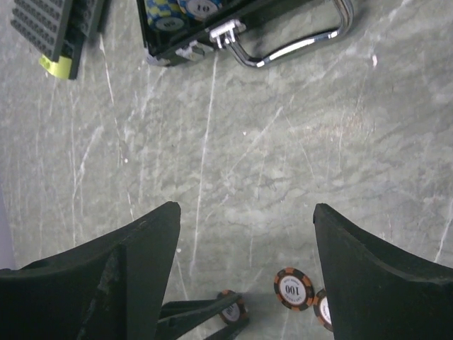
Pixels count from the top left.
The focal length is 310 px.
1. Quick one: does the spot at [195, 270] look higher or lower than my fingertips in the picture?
lower
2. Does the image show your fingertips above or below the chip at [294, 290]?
above
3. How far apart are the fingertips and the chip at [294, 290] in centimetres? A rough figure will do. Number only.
17
